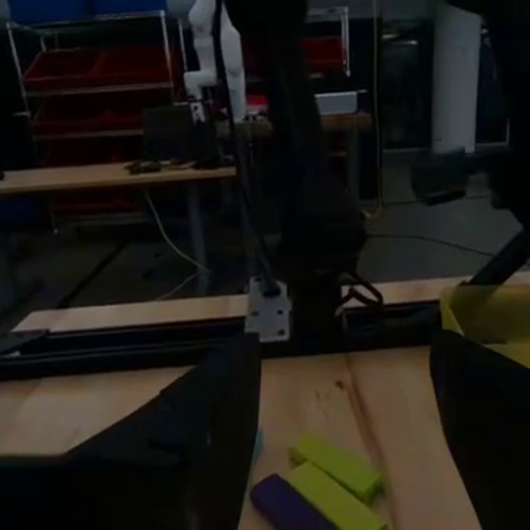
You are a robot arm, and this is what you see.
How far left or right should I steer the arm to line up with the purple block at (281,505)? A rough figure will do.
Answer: left: 25 mm
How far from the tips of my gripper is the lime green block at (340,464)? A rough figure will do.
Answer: 262 mm
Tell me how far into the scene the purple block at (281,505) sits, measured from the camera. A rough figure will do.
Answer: 310 mm
